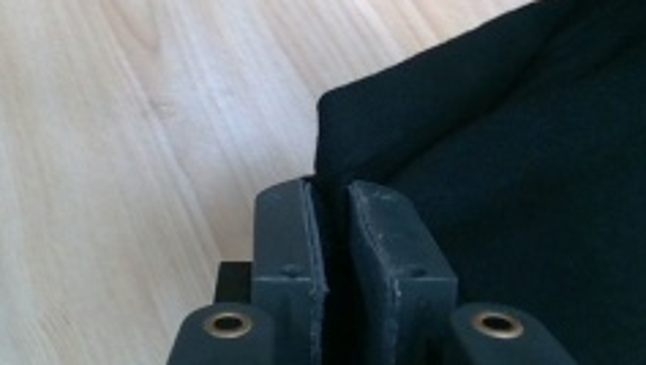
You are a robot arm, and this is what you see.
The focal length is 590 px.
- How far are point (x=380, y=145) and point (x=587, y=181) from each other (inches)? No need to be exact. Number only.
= 2
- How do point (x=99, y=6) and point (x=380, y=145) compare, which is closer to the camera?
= point (x=380, y=145)
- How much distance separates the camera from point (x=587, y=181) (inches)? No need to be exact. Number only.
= 6
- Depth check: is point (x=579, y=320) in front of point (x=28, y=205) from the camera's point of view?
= yes
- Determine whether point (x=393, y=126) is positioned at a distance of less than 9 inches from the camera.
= yes
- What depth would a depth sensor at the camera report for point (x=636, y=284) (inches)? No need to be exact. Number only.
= 6
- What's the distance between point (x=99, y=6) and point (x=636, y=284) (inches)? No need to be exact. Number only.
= 9
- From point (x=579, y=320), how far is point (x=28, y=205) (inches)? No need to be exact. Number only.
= 7
